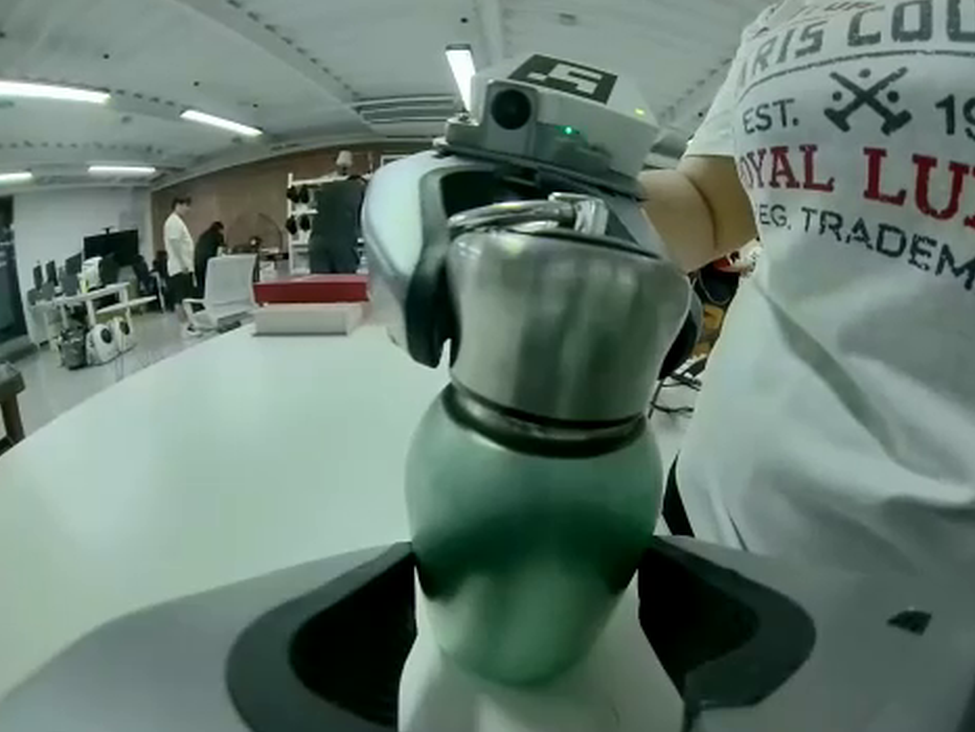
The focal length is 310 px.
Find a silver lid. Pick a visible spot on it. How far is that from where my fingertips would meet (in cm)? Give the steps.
Where the fingertips would meet: at (545, 535), depth: about 11.0 cm
Silver lid: at (570, 321), depth: about 6.3 cm
Forward = object depth - fingertip depth = 6.3 - 11.0 = -4.7 cm
Right of the fingertips: about 0.1 cm
Down from the fingertips: about -6.8 cm
Total distance = sqrt(forward^2 + right^2 + down^2) = sqrt((-4.7)^2 + 0.1^2 + (-6.8)^2) = 8.3 cm
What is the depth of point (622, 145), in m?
0.119
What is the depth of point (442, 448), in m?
0.081
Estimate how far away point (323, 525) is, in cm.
14.9
